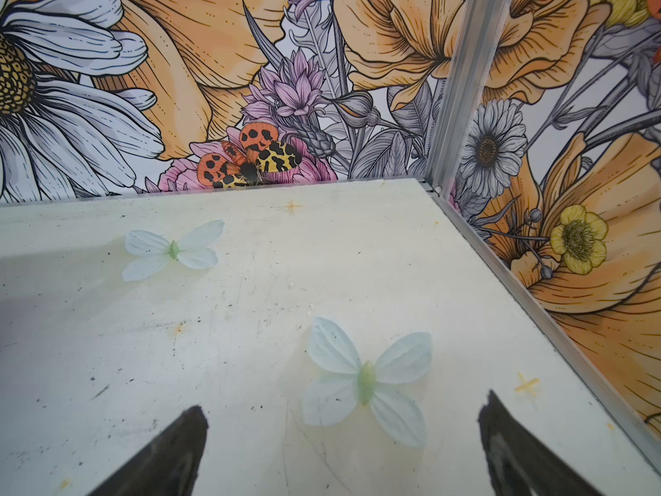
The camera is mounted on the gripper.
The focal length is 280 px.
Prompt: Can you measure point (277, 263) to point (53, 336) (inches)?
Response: 7.3 in

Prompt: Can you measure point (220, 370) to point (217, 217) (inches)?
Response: 7.8 in

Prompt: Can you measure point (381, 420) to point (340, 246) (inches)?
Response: 6.9 in

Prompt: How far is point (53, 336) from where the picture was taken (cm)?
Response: 23.1 cm

